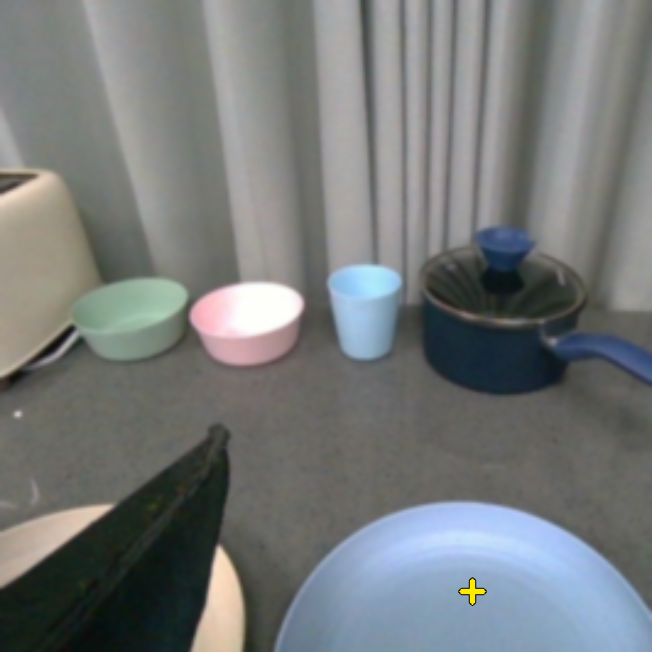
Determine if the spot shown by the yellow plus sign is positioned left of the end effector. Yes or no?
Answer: no
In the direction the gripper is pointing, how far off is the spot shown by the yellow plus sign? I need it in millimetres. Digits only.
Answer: 159
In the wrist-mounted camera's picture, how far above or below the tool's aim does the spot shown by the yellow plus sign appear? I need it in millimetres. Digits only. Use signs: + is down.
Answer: 266
